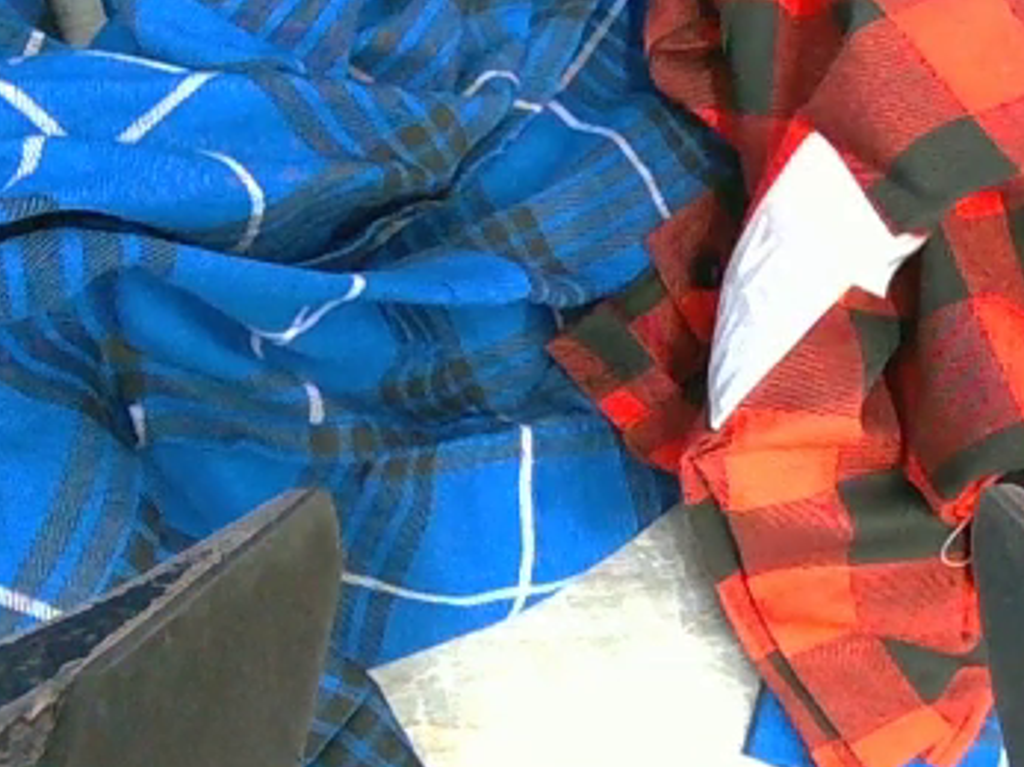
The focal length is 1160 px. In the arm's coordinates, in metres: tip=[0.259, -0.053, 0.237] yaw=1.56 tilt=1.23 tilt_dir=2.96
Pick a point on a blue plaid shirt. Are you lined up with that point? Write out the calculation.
Blue plaid shirt: pixel (151, 246)
Spot straight below the gripper: (331, 639)
Gap right in the image: about -0.063 m
Gap up in the image: about 0.065 m
Image right, in the arm's axes = (cos(yaw), sin(yaw)) = (cos(1.56), sin(1.56)) = (0.011, 1.000)
Image up, in the arm's axes = (-sin(yaw), cos(yaw)) = (-1.000, 0.011)
Move = gap right * image right + gap up * image up = -0.063 * (0.011, 1.000) + 0.065 * (-1.000, 0.011) = (-0.066, -0.062) m
New position = tip + move = (0.259, -0.053) + (-0.066, -0.062) = (0.193, -0.115) m
Length of the move = sqrt((-0.066)^2 + (-0.062)^2) = 0.091 m
Lined up (within 0.02 m)? 0.091 >= 0.02, so no
